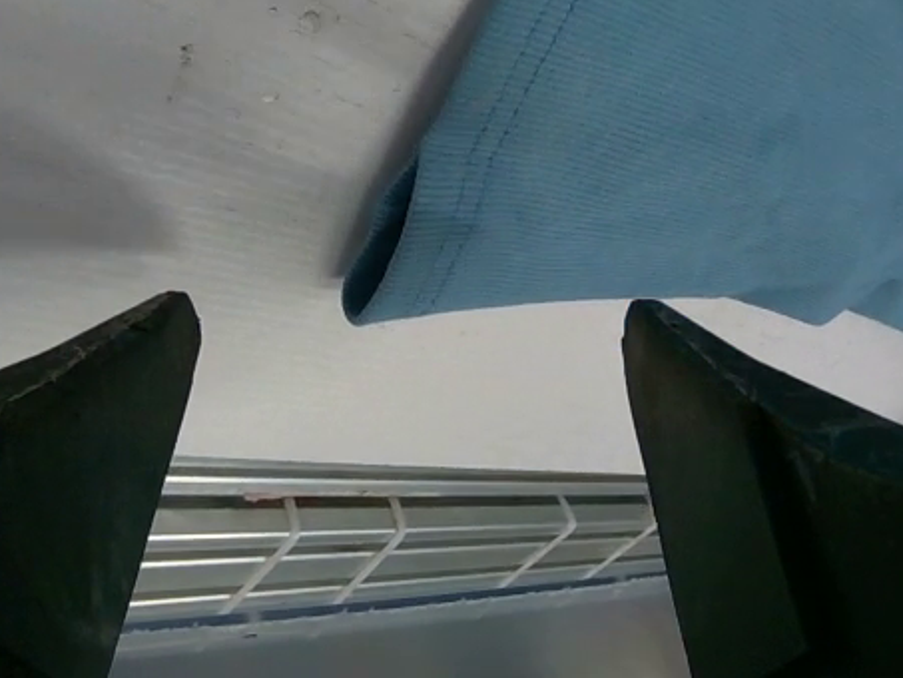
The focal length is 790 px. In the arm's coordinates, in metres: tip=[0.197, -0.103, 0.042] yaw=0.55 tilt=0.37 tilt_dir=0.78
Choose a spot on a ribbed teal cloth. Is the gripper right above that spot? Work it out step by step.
Ribbed teal cloth: pixel (774, 74)
Spot straight below the gripper: (362, 215)
Error right in the picture ≈ 0.096 m
Error up in the picture ≈ 0.015 m
Picture right, in the arm's axes = (cos(yaw), sin(yaw)) = (cos(0.55), sin(0.55)) = (0.853, 0.523)
Picture up, in the arm's axes = (-sin(yaw), cos(yaw)) = (-0.523, 0.853)
Move = error right · picture right + error up · picture up = 0.096 · (0.853, 0.523) + 0.015 · (-0.523, 0.853) = (0.074, 0.063) m
Goal = tip + move = (0.197, -0.103) + (0.074, 0.063) = (0.271, -0.040) m
Length of the move = √(0.074² + 0.063²) = 0.097 m
Lined up (within 0.02 m)? 0.097 ≥ 0.02, so no
